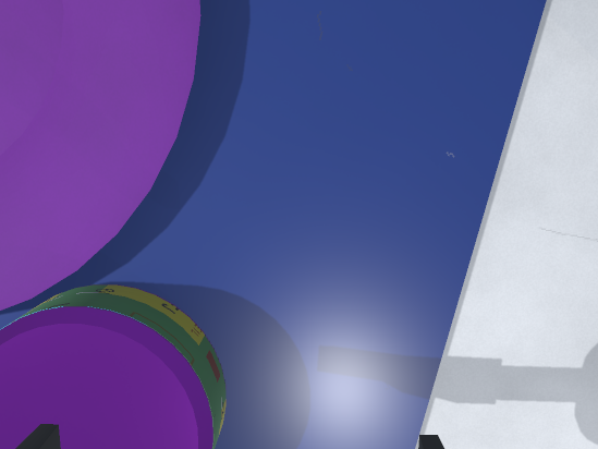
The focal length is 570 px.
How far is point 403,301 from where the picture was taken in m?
0.21

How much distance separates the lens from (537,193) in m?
0.20

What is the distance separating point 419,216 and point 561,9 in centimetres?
8.4

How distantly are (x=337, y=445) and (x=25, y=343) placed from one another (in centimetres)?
11.8

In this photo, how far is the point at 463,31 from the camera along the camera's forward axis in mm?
193

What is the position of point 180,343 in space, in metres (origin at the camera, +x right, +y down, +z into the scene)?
(-0.039, 0.039, 0.188)

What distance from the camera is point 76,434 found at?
0.18m

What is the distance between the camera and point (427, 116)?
0.20 metres

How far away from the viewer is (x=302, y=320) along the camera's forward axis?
212 millimetres

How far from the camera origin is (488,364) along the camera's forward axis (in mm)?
215

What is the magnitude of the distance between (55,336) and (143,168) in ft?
0.20

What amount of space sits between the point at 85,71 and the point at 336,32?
84 millimetres

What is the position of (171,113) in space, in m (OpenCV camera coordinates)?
(-0.041, -0.036, 0.188)

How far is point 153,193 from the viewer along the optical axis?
20.7cm
